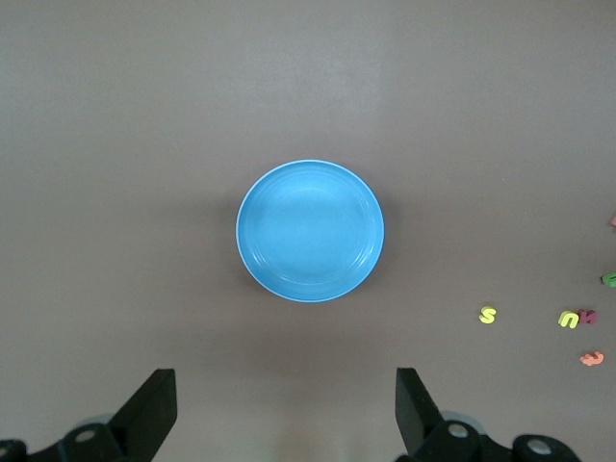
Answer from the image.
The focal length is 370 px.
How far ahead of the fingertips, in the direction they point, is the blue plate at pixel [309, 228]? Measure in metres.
0.357 m

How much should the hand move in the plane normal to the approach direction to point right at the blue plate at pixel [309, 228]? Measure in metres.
right: 0.008 m, then up: 0.040 m

